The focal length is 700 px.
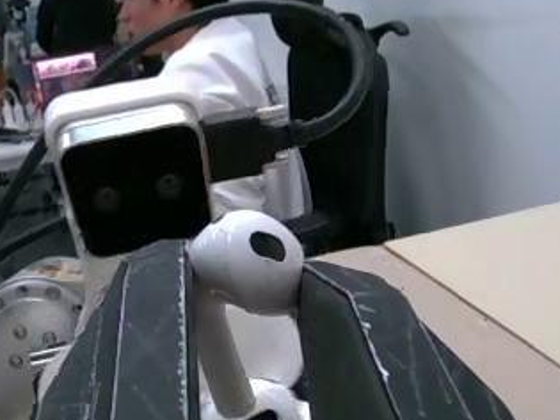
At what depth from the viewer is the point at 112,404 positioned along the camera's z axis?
0.203 feet

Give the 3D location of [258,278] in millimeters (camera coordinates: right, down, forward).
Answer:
(-3, 9, 97)

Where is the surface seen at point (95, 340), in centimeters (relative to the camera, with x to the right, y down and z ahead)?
(-1.9, 1.3, 7.0)

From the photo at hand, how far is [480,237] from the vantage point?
30.29 inches

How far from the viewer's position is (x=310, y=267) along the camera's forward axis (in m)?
0.097

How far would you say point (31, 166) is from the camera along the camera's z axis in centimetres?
21.5

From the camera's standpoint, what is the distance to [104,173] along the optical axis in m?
0.190

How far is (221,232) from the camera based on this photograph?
0.331ft

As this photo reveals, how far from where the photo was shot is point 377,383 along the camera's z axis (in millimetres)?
69

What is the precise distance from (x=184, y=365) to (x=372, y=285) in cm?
2.9

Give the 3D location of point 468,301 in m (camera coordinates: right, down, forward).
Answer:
(0.160, 0.079, 0.625)

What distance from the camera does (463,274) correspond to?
26.93 inches

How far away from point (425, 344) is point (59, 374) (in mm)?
38

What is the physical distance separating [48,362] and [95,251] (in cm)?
10.5

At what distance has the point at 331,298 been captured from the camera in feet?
0.279
